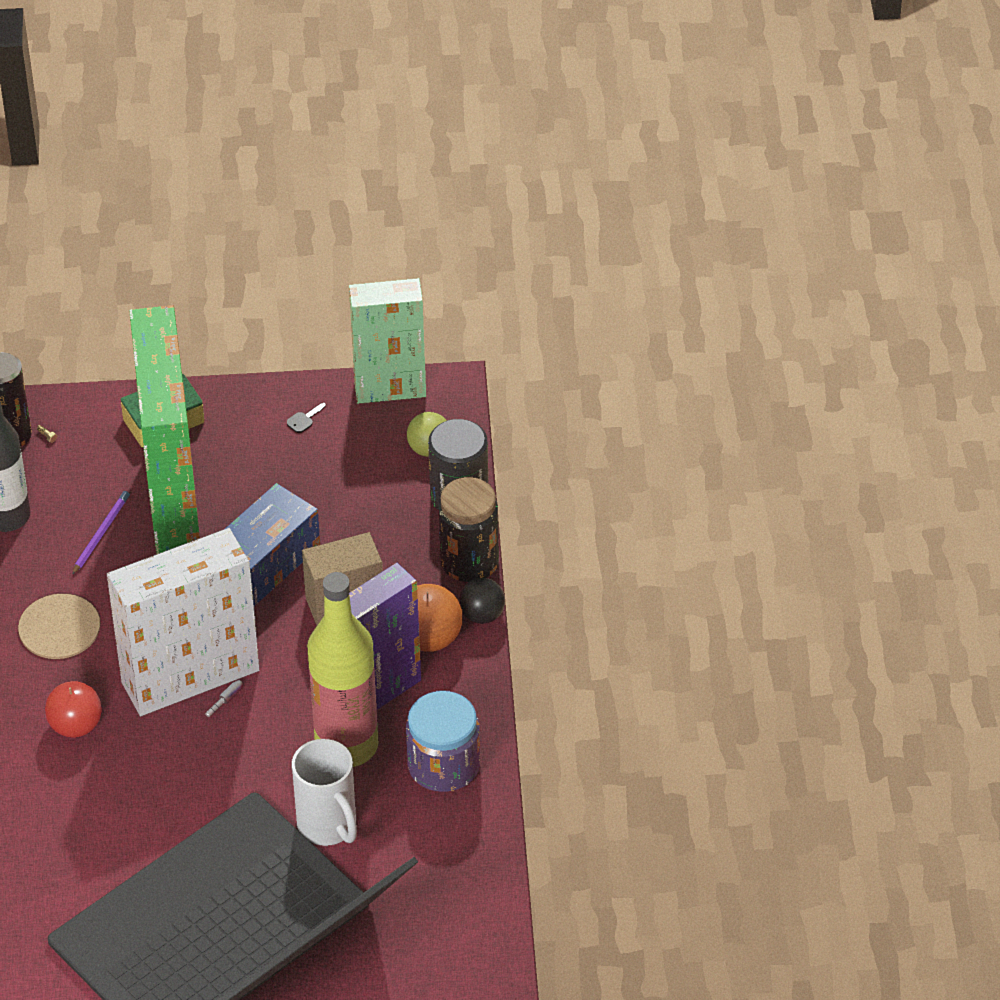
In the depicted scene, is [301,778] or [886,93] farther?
[886,93]

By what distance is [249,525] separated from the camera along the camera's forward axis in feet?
15.468

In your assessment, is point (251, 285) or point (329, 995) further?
point (251, 285)

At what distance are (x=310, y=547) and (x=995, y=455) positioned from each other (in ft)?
5.392

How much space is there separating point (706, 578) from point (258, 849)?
156.8 centimetres

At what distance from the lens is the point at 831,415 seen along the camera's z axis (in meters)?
6.107

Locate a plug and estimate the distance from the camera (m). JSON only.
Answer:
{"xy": [226, 696], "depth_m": 4.616}

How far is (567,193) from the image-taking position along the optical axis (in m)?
6.444

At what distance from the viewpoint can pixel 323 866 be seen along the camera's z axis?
445.1 centimetres

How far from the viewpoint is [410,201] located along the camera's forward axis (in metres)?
6.435

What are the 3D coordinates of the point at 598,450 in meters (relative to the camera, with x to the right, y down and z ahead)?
(0.156, -0.079, 6.063)

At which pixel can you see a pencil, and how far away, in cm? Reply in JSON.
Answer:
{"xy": [101, 531], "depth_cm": 479.4}

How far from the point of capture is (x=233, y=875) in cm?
444.3

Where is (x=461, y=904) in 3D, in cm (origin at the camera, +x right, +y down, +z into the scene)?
(-4.5, 46.9, 442.8)

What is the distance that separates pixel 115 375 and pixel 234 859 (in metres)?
1.856

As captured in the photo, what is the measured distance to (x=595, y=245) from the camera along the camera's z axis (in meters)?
6.362

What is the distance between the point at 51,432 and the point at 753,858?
1291 mm

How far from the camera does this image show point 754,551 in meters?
5.922

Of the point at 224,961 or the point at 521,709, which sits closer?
the point at 224,961
